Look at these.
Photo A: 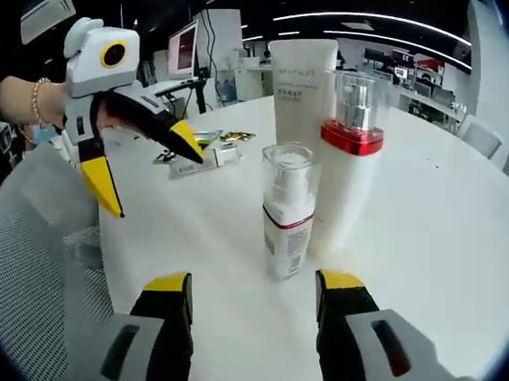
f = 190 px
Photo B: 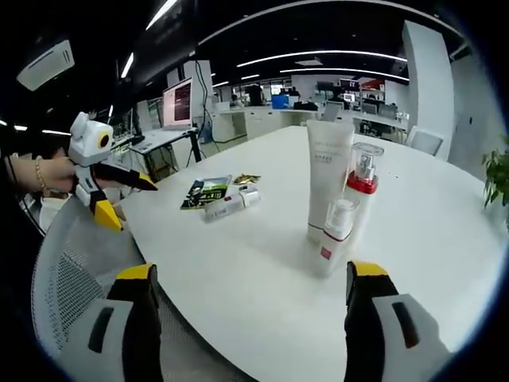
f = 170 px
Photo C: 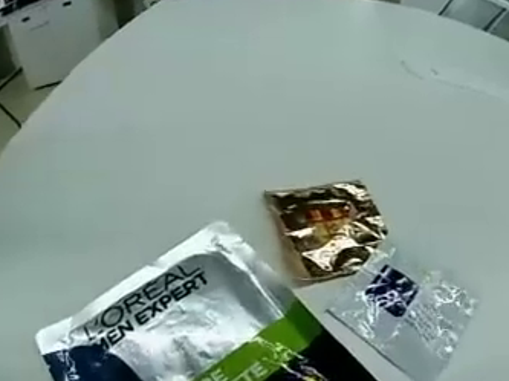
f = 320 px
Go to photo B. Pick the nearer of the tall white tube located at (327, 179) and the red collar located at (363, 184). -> The red collar
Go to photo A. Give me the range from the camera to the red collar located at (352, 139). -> 101 mm
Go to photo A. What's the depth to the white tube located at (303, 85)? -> 123 mm
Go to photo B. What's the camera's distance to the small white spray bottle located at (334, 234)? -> 160 mm
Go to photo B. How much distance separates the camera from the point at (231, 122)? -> 3684 mm
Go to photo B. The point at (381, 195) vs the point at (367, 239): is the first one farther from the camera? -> Yes
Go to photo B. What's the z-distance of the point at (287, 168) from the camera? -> 523 mm
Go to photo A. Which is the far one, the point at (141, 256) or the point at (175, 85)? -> The point at (175, 85)
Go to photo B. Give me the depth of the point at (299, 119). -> 2600 mm
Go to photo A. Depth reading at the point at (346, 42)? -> 3748 mm
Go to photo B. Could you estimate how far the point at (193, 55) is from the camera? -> 418 mm
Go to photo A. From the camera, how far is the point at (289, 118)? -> 146 mm
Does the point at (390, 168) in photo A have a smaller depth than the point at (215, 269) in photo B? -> No
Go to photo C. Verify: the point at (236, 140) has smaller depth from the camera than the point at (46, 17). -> Yes
